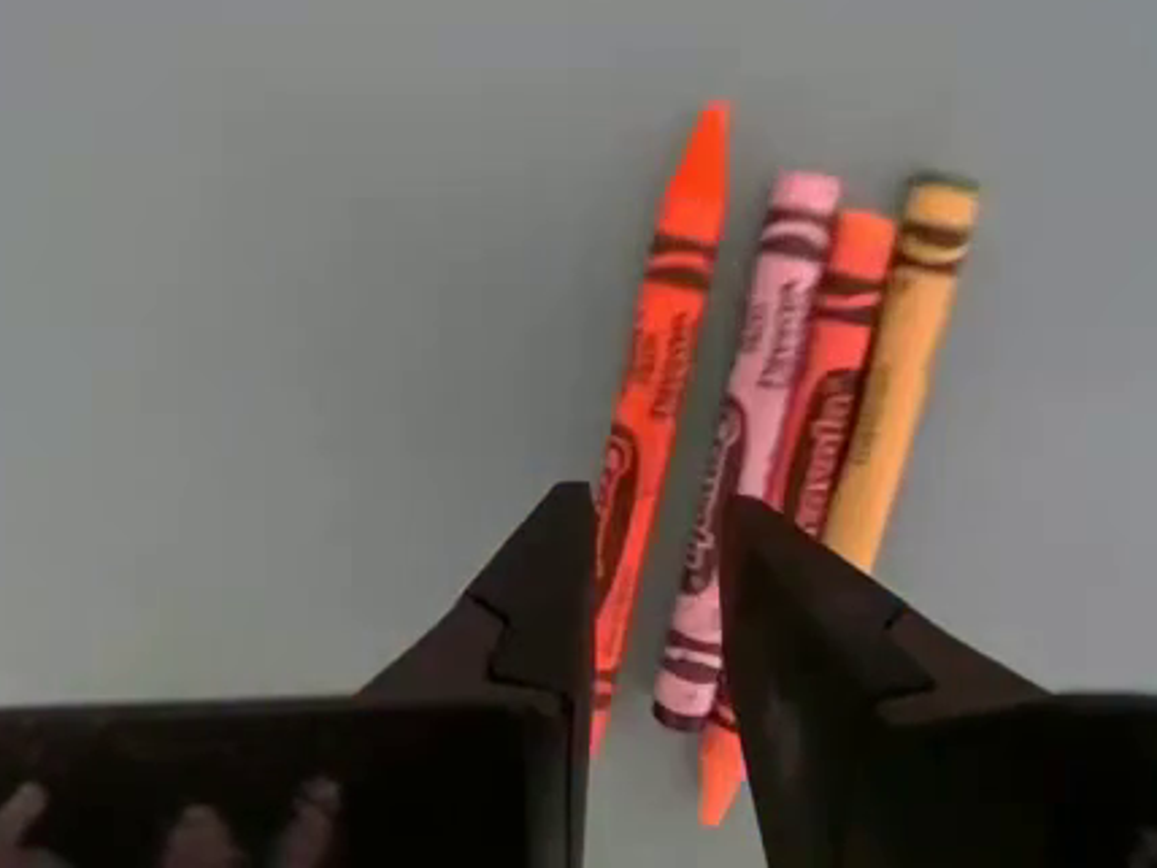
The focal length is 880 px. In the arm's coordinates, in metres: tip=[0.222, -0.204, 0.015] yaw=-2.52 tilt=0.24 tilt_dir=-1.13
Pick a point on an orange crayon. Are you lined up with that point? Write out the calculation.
Orange crayon: pixel (633, 479)
Spot straight below the gripper: (652, 511)
Error right in the image ~ -0.003 m
Error up in the image ~ 0.005 m
Image right, in the arm's axes = (cos(yaw), sin(yaw)) = (cos(-2.52), sin(-2.52)) = (-0.813, -0.582)
Image up, in the arm's axes = (-sin(yaw), cos(yaw)) = (0.582, -0.813)
Move = error right * image right + error up * image up = -0.003 * (-0.813, -0.582) + 0.005 * (0.582, -0.813) = (0.005, -0.002) m
Goal = tip + move = (0.222, -0.204) + (0.005, -0.002) = (0.227, -0.206) m
Length of the move = sqrt(0.005**2 + (-0.002)**2) = 0.005 m
Lined up (within 0.02 m)? 0.005 < 0.02, so yes
